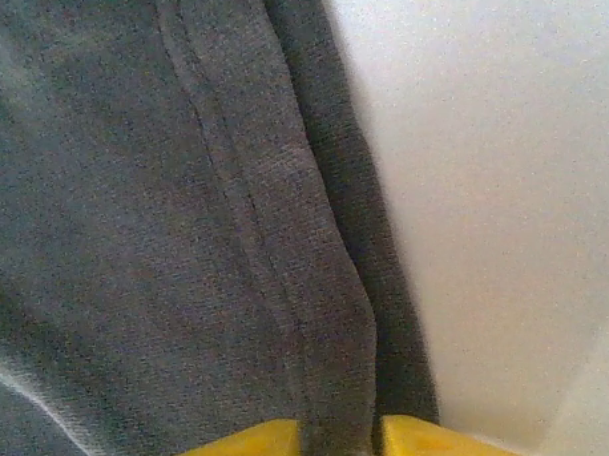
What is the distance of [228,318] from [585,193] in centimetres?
6.5

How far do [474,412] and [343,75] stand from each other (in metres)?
0.07

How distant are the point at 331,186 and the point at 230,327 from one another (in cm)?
3.2

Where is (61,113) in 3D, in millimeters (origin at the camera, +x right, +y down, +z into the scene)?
(-47, -22, 104)

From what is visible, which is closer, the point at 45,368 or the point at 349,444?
the point at 349,444

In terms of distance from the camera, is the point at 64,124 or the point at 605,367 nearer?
the point at 605,367

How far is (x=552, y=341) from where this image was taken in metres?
0.09

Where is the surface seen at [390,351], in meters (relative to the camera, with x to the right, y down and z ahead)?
(0.015, 0.022, 0.093)

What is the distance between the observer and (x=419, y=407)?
3.67 inches

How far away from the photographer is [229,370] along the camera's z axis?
0.320ft

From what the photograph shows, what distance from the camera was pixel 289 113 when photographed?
0.09 metres

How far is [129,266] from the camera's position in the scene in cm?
10.5

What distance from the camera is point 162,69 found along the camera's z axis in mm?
99

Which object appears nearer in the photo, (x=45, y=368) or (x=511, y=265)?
(x=511, y=265)

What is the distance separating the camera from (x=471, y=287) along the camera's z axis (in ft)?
0.30

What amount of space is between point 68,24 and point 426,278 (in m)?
0.08

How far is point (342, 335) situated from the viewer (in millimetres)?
89

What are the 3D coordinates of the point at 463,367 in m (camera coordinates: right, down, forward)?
(0.029, 0.026, 0.094)

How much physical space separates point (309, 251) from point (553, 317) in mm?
43

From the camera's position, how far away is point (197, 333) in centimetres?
10.1

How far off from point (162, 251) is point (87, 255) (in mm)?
18
